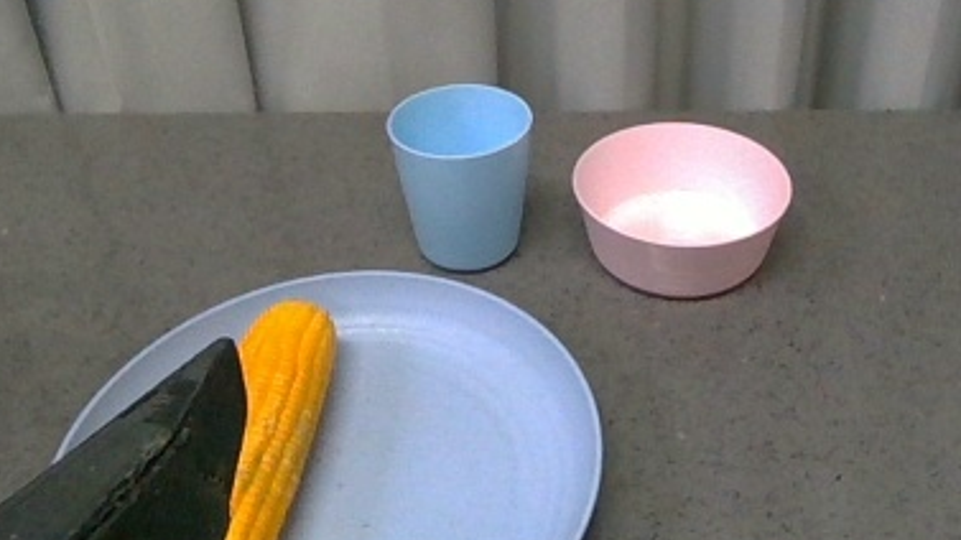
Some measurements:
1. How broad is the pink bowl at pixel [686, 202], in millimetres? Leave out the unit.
111
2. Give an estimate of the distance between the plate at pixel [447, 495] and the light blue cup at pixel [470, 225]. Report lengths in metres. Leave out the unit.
0.154
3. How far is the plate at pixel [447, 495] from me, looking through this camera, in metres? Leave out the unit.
0.422
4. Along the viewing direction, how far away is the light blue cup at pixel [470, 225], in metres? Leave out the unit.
0.537
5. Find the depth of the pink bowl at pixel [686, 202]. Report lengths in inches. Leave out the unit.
23.8
